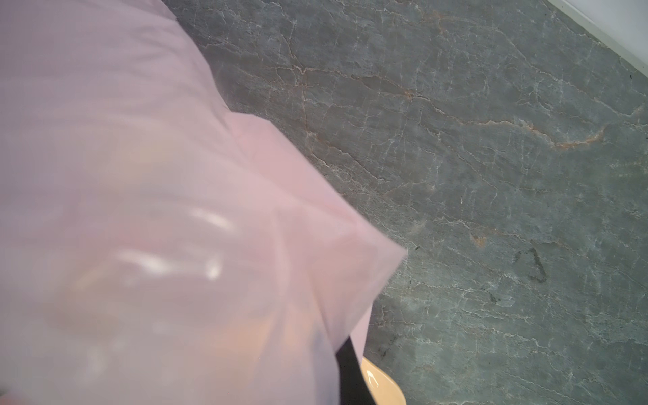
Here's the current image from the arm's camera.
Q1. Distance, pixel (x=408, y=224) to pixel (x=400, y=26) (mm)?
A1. 219 mm

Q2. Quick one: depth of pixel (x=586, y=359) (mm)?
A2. 278 mm

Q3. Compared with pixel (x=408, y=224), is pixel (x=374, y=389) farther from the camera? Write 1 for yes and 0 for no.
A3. 0

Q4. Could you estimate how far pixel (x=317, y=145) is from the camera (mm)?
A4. 253 mm

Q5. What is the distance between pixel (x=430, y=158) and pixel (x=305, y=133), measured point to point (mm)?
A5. 146 mm

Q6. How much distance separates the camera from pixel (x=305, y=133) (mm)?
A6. 252 mm

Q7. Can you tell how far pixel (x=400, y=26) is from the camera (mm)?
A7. 269 mm

